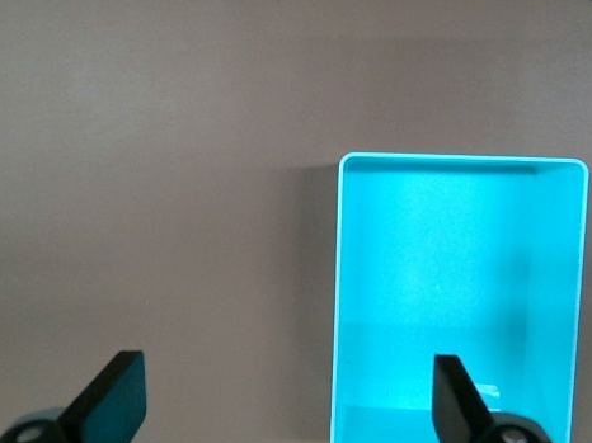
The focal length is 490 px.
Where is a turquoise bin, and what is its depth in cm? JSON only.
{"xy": [459, 246], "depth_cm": 57.9}
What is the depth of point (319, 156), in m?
0.578
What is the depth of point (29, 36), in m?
0.578
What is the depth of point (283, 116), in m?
0.577
